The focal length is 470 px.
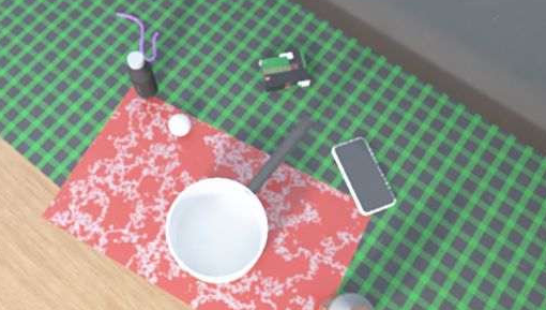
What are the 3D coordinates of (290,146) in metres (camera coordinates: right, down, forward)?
(0.029, -0.015, 0.823)

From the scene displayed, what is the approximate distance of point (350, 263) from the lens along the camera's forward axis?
0.877 meters

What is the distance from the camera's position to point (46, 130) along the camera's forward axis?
3.012 feet

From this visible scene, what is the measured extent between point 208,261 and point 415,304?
0.376m

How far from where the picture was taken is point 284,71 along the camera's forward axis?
3.186 ft

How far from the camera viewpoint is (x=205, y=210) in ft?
2.897

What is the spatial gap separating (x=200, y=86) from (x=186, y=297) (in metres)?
0.426

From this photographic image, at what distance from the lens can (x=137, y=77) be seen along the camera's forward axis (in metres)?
0.871

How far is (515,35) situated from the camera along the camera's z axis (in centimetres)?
88.7

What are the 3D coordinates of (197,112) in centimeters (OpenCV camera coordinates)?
(-15.8, -8.9, 95.6)

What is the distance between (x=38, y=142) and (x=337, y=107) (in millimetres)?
621

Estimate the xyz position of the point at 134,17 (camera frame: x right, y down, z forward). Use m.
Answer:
(-0.313, -0.310, 1.016)

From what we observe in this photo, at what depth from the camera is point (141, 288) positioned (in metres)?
1.682

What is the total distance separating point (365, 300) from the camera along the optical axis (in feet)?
2.417

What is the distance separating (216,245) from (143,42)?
18.71 inches

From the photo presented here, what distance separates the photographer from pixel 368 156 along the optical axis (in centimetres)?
94.0
